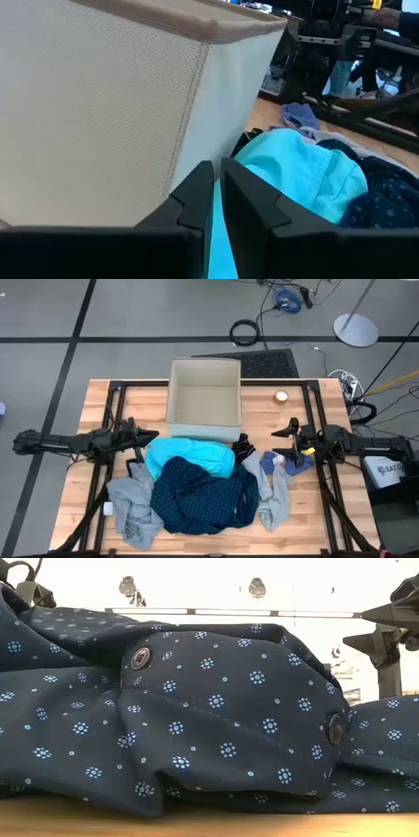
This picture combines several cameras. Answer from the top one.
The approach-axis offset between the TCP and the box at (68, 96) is 5.9 cm.
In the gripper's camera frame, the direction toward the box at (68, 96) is up.
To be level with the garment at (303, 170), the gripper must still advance 13.6 cm.
